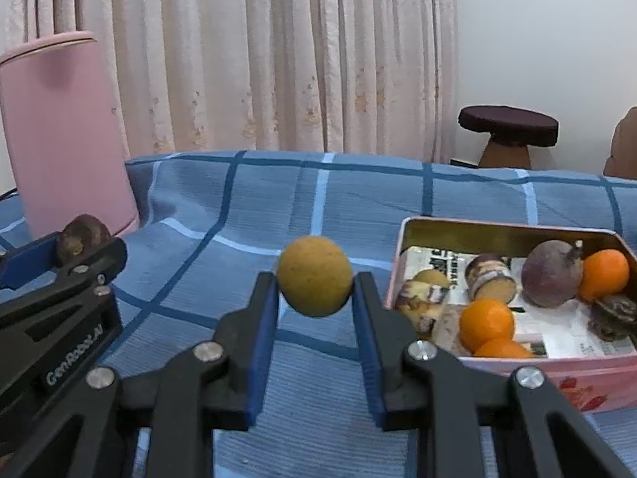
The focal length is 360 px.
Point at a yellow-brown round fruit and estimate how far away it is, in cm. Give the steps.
Position in the image: (314, 283)
Edges: (285, 247), (344, 306)
Apparent size = sqrt((344 - 285)**2 + (306 - 247)**2) = 83 px
True size ~ 2.8 cm
Distance from the camera = focal length * true size / apparent size = 360 * 2.8 / 83 = 12.1 cm
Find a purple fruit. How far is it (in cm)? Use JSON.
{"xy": [551, 273], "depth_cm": 20.9}
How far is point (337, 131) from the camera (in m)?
1.589
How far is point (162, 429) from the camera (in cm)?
5.1
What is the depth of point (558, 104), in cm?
193.2
